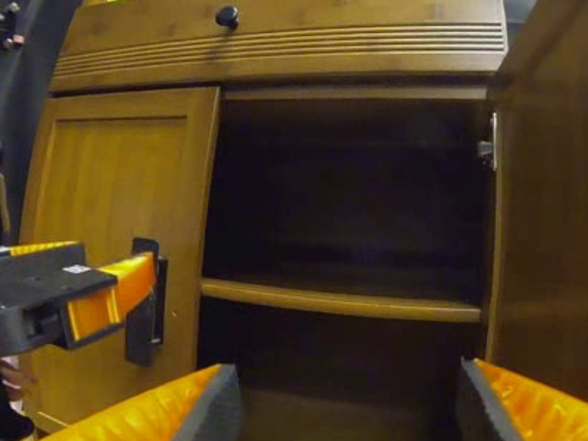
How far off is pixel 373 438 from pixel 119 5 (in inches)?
31.63

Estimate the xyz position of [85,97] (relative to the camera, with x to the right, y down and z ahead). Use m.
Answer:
(-0.265, -0.163, 0.520)

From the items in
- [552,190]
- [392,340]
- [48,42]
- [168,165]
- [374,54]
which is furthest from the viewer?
[48,42]

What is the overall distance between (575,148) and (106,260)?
47.0 cm

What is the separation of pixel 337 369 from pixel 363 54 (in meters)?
0.598

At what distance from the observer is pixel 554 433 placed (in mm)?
93

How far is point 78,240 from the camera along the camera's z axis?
0.507 meters

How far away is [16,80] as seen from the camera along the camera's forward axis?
1.045m

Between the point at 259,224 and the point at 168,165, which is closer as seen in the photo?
the point at 168,165

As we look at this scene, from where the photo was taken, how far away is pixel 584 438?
0.086m

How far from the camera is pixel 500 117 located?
33.6 centimetres

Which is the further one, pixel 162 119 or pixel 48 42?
pixel 48 42

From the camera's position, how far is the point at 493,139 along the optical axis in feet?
1.140

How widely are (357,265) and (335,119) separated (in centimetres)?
32.6

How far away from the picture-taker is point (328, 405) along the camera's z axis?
76.8cm

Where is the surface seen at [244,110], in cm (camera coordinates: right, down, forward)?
(-5.9, -14.4, 52.6)

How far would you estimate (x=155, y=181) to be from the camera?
479 mm

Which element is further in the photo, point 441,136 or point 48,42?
point 48,42

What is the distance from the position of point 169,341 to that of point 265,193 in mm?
432

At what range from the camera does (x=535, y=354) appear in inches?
8.99

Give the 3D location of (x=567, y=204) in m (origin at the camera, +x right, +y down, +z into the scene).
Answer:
(0.135, -0.005, 0.202)

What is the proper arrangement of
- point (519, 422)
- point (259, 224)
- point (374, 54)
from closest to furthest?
point (519, 422) < point (374, 54) < point (259, 224)

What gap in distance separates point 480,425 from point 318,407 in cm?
72.5
